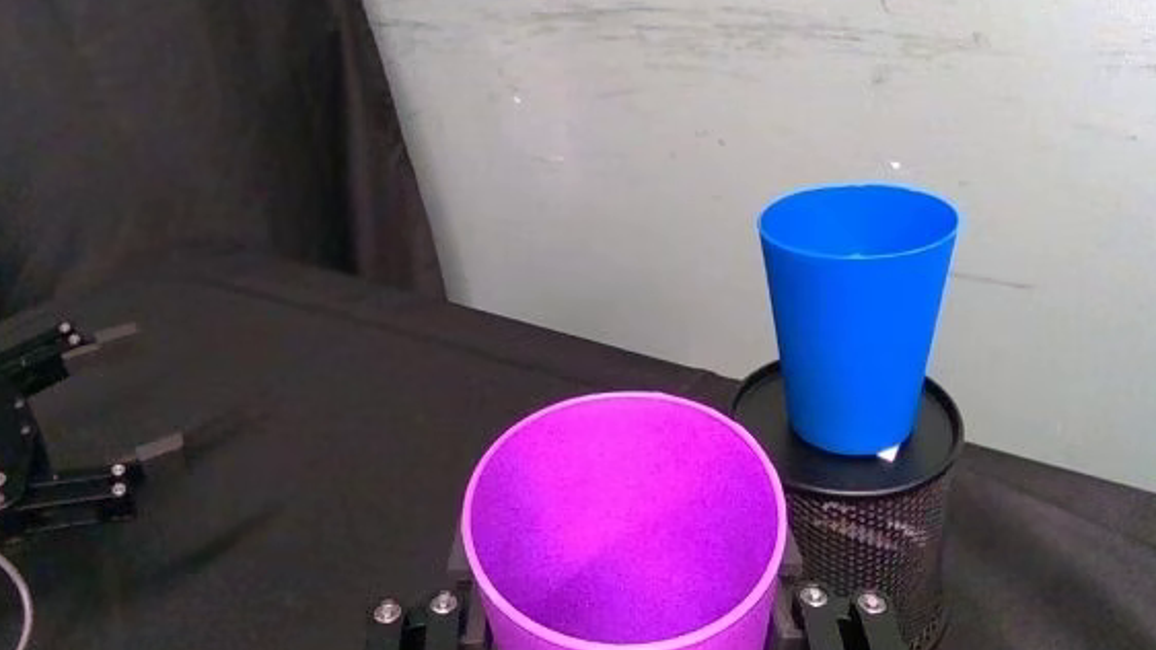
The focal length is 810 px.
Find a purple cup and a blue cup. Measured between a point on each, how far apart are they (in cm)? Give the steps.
Purple cup: pixel (626, 519), depth: about 16.9 cm
Blue cup: pixel (858, 360), depth: about 25.8 cm
Difference in the image plane: about 8.5 cm
Depth difference = 25.8 - 16.9 = 8.9 cm
Total distance = sqrt(difference in the image plane^2 + depth difference^2) = sqrt(8.5^2 + 8.9^2) = 12.3 cm
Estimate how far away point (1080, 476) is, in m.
0.386
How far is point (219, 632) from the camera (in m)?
0.373
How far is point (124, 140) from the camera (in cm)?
78.5
